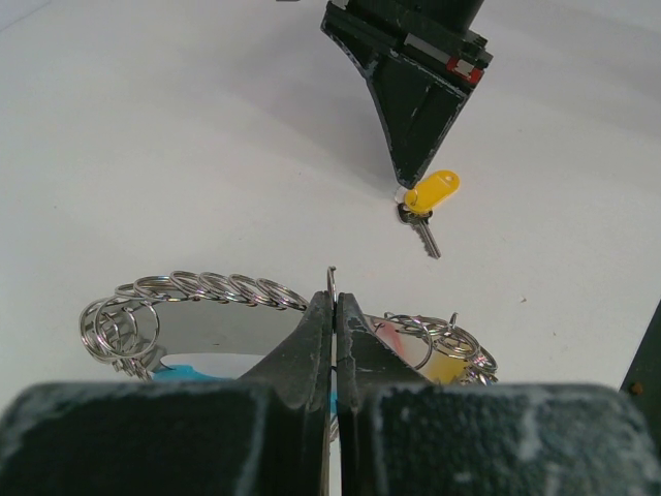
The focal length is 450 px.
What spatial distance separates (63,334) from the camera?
11.97 inches

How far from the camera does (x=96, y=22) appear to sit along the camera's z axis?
1.659 ft

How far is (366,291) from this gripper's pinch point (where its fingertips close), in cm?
15.1

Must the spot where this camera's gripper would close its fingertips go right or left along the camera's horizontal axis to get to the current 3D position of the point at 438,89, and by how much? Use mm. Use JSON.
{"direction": "right", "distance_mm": 63}

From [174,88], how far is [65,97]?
10.9 cm

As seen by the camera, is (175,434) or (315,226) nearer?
(175,434)

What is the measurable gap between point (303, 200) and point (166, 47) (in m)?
0.262

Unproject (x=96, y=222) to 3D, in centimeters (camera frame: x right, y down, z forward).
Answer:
(-18.4, -2.0, 35.4)

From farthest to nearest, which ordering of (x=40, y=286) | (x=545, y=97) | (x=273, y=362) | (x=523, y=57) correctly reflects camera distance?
1. (x=523, y=57)
2. (x=545, y=97)
3. (x=40, y=286)
4. (x=273, y=362)

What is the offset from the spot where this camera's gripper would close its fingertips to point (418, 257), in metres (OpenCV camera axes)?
(0.060, -0.012, 0.159)

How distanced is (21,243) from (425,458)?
40.5 cm

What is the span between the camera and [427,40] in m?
0.249

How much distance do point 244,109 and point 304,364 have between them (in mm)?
361

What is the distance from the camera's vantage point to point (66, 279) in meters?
0.328

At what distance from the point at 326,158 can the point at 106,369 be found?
0.725 ft

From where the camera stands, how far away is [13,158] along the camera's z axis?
0.402 m

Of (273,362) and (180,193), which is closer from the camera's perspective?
(273,362)

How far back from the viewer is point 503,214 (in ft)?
1.051

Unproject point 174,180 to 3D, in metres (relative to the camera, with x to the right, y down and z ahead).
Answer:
(-0.128, -0.056, 0.369)

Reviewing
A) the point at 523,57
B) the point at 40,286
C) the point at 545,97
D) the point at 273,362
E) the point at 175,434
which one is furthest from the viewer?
the point at 523,57

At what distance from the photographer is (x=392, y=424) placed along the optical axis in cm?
3.2

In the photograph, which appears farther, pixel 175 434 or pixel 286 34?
pixel 286 34

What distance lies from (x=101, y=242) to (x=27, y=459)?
34.8cm

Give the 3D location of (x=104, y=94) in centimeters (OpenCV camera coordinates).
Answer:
(-22.0, -14.9, 43.7)

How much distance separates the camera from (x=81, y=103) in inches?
17.06

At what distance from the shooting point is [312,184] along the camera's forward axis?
35.3 centimetres

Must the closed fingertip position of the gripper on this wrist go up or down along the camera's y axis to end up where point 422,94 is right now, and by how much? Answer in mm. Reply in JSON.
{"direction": "up", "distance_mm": 112}
